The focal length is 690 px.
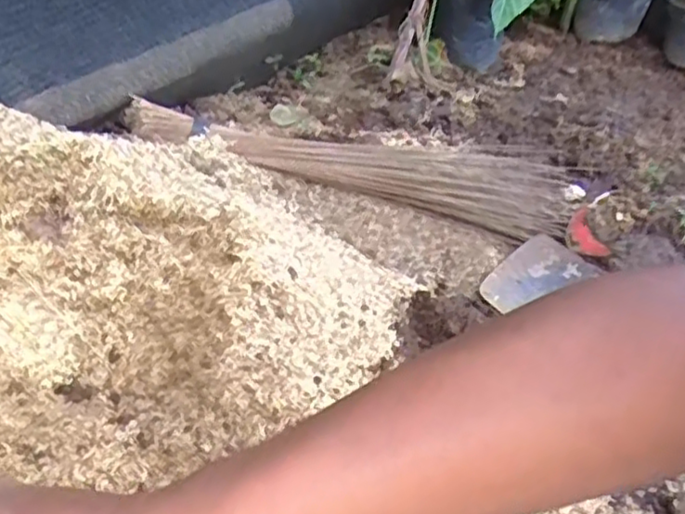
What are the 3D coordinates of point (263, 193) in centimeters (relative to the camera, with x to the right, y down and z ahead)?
(-9.9, -7.9, 86.0)

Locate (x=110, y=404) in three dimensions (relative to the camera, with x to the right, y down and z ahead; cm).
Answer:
(-21.3, 13.5, 63.3)

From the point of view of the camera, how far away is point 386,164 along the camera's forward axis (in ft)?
3.005

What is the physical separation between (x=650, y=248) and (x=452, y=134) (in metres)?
0.388

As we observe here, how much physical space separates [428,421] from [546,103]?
130.3 cm

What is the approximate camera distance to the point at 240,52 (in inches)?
41.63

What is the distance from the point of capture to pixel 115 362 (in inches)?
26.96

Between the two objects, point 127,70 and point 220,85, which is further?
point 220,85

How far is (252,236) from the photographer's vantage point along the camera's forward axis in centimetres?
71.0

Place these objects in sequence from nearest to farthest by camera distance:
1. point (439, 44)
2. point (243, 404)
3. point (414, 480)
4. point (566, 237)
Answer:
point (414, 480) < point (243, 404) < point (566, 237) < point (439, 44)

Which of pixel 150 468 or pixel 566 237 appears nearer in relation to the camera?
pixel 150 468

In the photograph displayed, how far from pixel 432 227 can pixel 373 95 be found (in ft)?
1.555

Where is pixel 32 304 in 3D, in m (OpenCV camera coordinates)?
(-0.298, 0.046, 0.664)

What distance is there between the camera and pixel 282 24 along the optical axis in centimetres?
111.2

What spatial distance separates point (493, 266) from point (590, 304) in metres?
0.670

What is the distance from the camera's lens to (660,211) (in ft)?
3.604

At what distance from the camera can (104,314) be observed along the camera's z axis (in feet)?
2.296

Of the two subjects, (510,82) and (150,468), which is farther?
(510,82)

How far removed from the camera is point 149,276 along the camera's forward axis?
2.303ft

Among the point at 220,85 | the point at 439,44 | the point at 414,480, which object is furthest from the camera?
the point at 439,44

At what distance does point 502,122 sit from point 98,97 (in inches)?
30.14

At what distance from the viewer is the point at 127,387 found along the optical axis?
2.220ft

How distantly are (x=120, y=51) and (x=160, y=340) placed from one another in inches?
14.33
